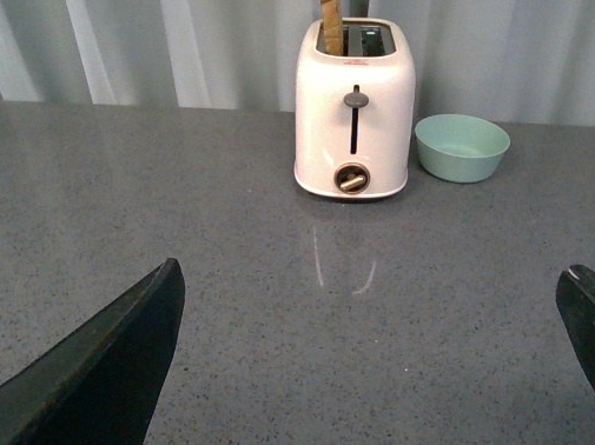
Q: How far forward along the gripper's axis does the cream toaster sit relative to the gripper's fingertips?
A: About 361 mm
